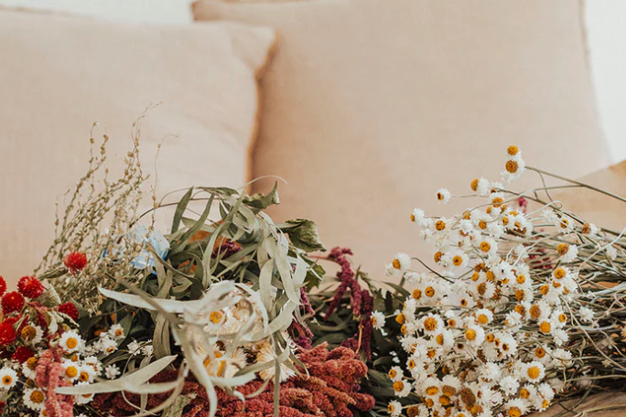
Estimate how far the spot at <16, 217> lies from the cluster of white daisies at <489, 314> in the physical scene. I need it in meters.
0.5
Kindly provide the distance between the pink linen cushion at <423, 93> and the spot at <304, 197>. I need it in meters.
0.2
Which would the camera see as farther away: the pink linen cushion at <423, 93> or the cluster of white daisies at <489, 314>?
pink linen cushion
